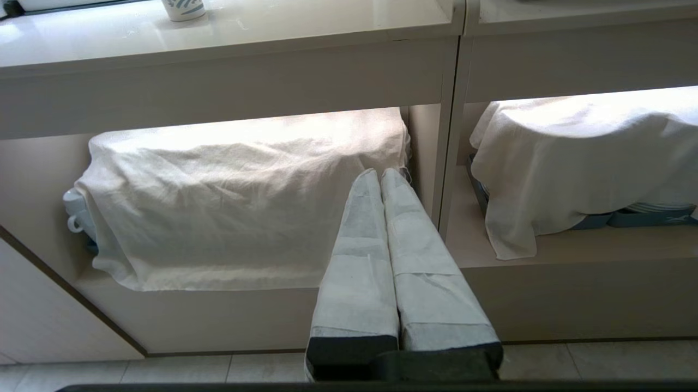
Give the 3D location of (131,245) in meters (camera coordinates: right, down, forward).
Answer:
(-0.507, 0.104, 0.816)

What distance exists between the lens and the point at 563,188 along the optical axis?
0.710m

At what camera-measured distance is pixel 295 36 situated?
1.398 feet

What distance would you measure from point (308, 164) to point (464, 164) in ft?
1.493

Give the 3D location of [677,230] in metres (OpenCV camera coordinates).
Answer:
(0.717, 0.066, 0.775)

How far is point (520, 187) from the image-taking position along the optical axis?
2.400 feet

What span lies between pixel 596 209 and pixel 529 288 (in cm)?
22.5

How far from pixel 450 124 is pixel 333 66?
0.620 feet

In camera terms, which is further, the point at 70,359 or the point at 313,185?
the point at 70,359

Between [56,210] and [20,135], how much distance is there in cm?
32.2

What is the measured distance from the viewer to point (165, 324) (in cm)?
94.3

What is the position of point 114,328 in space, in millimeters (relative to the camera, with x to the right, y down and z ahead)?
(-630, 343, 942)

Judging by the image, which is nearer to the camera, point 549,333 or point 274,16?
point 274,16

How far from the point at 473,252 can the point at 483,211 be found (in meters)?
0.123

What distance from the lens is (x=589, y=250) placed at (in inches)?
30.09

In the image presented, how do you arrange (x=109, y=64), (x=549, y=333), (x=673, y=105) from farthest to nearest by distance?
1. (x=549, y=333)
2. (x=673, y=105)
3. (x=109, y=64)

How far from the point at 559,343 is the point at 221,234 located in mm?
978

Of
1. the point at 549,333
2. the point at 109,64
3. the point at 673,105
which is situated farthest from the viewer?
the point at 549,333

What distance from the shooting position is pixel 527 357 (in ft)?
3.282

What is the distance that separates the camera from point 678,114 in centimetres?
65.1

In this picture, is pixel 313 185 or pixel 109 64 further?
pixel 313 185

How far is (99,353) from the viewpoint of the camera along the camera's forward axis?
1.044 meters

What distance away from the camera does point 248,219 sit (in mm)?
772
